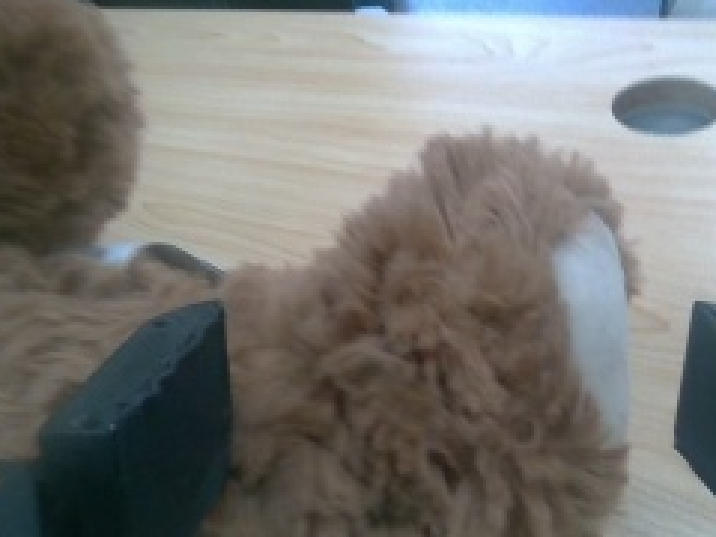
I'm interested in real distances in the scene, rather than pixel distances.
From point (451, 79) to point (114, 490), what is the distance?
13.26 inches

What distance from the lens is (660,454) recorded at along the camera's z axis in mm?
184

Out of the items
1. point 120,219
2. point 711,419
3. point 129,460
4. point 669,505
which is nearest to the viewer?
point 129,460

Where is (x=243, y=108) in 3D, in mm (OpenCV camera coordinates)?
(-67, -95, 396)

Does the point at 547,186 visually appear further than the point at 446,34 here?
No

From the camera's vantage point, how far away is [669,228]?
24.7 cm

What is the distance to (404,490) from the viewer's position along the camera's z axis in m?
0.092

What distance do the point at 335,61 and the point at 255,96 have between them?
0.181 ft

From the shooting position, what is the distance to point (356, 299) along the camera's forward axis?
0.316ft

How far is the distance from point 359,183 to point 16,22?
0.171 m

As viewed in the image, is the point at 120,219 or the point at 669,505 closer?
the point at 669,505

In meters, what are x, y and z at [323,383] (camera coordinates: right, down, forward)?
(-0.005, 0.017, 0.094)

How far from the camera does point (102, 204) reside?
18.7 cm

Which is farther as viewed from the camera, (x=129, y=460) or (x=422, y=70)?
(x=422, y=70)

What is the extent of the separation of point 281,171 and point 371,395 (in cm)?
25.9

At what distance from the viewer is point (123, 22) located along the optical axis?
55.5cm

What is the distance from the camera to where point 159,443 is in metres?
0.068

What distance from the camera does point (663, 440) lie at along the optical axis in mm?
186

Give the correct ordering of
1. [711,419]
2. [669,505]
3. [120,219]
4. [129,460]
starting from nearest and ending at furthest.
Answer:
1. [129,460]
2. [711,419]
3. [669,505]
4. [120,219]

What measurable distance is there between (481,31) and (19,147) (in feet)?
0.981

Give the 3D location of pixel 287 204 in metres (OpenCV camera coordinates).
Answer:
(-0.033, -0.030, 0.316)

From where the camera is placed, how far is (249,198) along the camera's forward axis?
1.077 ft
